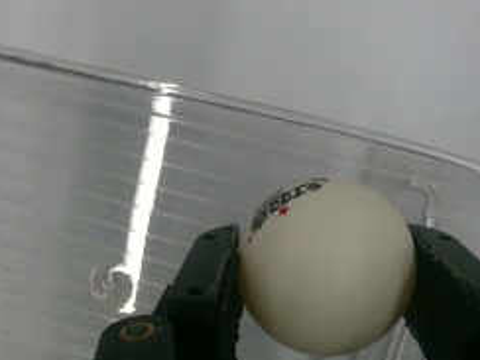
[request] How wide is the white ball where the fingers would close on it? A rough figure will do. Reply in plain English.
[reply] The physical width of the white ball comes out to 4cm.
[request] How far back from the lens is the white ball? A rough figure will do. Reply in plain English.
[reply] The depth at the white ball is 8cm.
